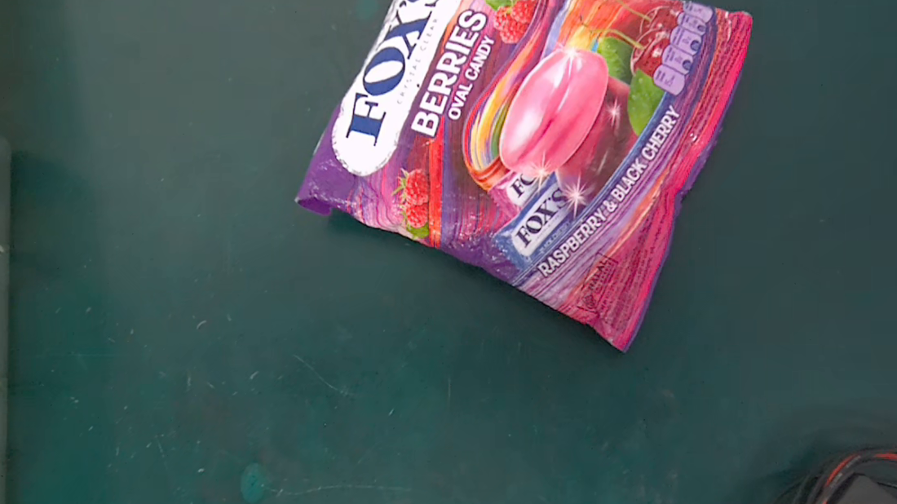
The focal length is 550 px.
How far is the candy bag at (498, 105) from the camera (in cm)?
22.5
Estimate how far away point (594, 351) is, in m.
0.22
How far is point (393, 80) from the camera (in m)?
0.23
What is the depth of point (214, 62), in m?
0.28
